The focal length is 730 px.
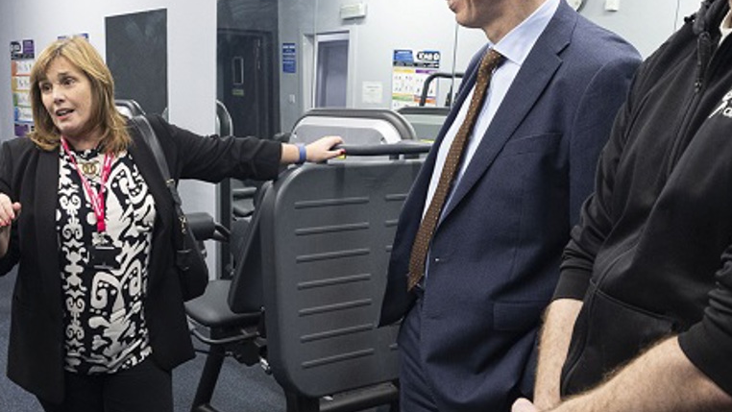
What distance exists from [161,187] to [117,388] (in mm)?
530

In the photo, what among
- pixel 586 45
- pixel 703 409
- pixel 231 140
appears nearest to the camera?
pixel 703 409

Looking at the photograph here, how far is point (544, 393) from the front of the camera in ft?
3.55

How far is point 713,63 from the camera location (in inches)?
36.3

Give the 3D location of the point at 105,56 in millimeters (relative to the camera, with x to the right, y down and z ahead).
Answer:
(-1992, -1142, 5377)

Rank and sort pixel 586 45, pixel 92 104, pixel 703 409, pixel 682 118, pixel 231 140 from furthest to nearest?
pixel 231 140, pixel 92 104, pixel 586 45, pixel 682 118, pixel 703 409

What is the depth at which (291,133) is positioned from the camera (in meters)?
3.05

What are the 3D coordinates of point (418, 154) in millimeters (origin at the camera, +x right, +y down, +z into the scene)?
(146, -154, 2231)

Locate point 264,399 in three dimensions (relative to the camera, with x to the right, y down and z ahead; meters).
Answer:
(-0.49, 0.92, 3.44)

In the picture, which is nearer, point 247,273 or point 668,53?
point 668,53

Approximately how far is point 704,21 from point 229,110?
369 cm

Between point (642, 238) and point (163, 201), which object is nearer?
point (642, 238)

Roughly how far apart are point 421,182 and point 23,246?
987 mm

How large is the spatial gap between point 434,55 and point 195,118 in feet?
6.62

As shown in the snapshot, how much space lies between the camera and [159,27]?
4.93 metres

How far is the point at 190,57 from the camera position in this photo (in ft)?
15.5

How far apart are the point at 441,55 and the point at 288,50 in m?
1.05

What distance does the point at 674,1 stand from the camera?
98.4 inches

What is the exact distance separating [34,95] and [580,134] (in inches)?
52.9

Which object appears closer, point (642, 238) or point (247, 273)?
point (642, 238)

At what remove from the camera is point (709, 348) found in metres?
0.77

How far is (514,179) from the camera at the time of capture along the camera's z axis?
139 centimetres

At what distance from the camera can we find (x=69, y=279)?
172 cm
